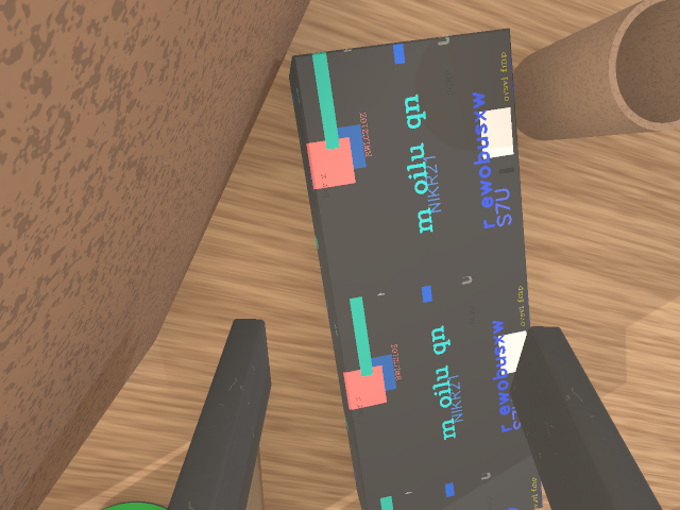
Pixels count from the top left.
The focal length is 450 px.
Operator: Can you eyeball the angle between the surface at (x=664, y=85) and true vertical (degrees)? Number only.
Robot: 1
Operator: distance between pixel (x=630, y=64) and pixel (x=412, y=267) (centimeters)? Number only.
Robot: 11.0
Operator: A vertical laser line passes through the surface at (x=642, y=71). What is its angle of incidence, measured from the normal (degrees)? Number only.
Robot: 89
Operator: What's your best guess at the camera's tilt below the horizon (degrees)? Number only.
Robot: 77
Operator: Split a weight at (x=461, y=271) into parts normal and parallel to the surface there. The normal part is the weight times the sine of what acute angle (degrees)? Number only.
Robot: 90
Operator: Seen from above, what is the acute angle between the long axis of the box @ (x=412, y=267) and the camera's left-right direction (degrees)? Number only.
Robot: 81
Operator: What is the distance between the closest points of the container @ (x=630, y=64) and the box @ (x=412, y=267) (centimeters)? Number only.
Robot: 1.5
